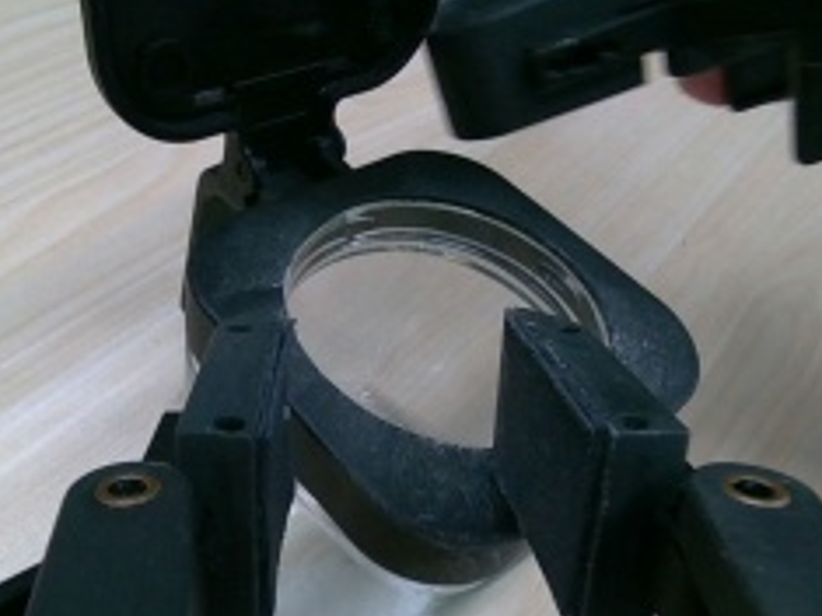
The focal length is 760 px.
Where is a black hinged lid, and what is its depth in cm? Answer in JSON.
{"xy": [236, 36], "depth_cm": 13.5}
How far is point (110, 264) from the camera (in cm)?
23.5
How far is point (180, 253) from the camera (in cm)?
24.4
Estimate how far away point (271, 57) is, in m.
0.139
